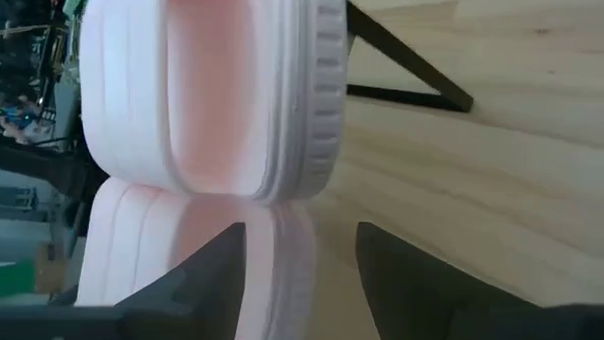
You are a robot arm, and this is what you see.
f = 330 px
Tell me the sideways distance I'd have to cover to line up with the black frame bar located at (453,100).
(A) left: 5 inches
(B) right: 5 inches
B
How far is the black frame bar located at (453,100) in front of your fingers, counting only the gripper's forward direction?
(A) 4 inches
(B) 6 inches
B
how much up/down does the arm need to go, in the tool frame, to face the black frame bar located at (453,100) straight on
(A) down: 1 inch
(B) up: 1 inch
B
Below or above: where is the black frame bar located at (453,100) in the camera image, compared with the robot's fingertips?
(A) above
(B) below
A
